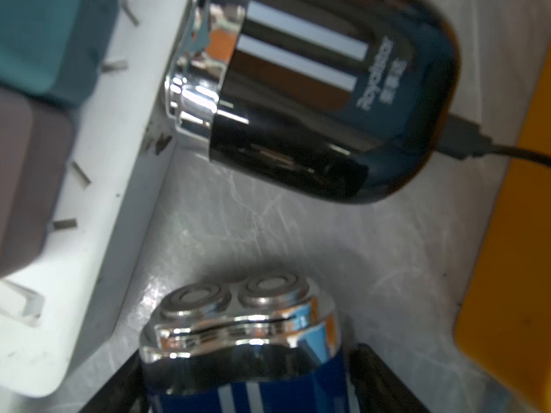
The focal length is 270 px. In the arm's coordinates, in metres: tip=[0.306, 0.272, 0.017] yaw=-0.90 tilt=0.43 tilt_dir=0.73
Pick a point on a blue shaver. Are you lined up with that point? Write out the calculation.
Blue shaver: at (251, 408)
Where the gripper would land: (254, 359)
Error right in the image ≈ 0.000 m
Error up in the image ≈ 0.004 m
Image right, in the arm's axes = (cos(yaw), sin(yaw)) = (cos(-0.90), sin(-0.90)) = (0.622, -0.783)
Image up, in the arm's axes = (-sin(yaw), cos(yaw)) = (0.783, 0.622)
Move = error right · image right + error up · image up = 0.000 · (0.622, -0.783) + 0.004 · (0.783, 0.622) = (0.003, 0.002) m
Goal = tip + move = (0.306, 0.272) + (0.003, 0.002) = (0.309, 0.274) m
Distance to move = √(0.003² + 0.002²) = 0.004 m
Lined up (within 0.02 m)? 0.004 < 0.02, so yes
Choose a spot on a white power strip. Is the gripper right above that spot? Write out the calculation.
White power strip: at (109, 170)
Where the gripper would land: (254, 359)
Error right in the image ≈ -0.040 m
Error up in the image ≈ 0.060 m
Image right, in the arm's axes = (cos(yaw), sin(yaw)) = (cos(-0.90), sin(-0.90)) = (0.622, -0.783)
Image up, in the arm's axes = (-sin(yaw), cos(yaw)) = (0.783, 0.622)
Move = error right · image right + error up · image up = -0.040 · (0.622, -0.783) + 0.060 · (0.783, 0.622) = (0.022, 0.069) m
Goal = tip + move = (0.306, 0.272) + (0.022, 0.069) = (0.328, 0.341) m
Distance to move = √(0.022² + 0.069²) = 0.072 m
Lined up (within 0.02 m)? 0.072 ≥ 0.02, so no
